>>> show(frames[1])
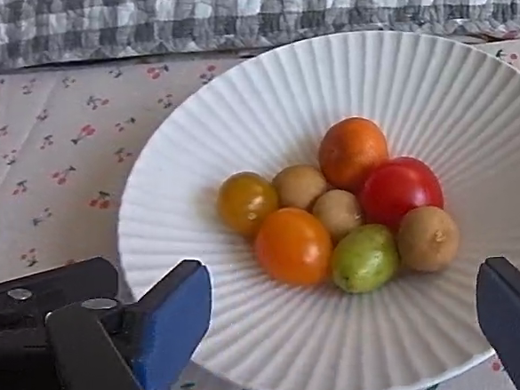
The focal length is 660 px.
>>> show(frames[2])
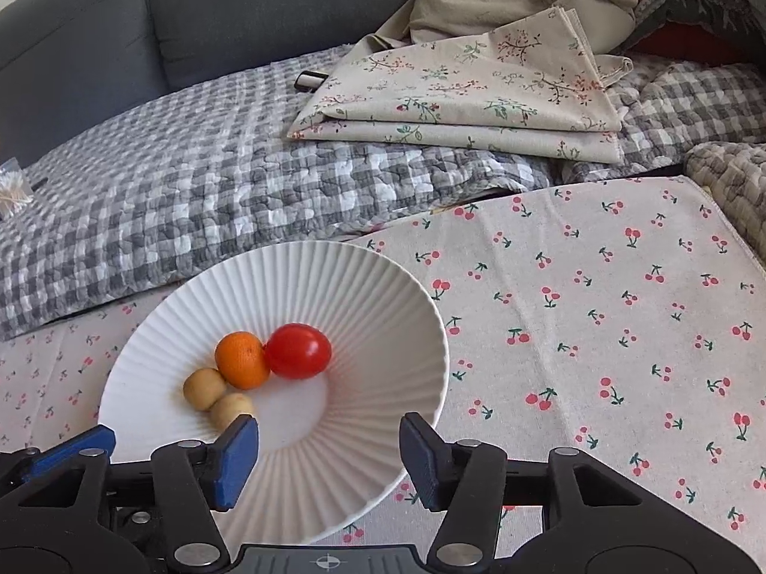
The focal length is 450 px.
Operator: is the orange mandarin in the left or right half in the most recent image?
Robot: left
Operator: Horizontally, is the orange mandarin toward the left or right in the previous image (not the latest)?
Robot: right
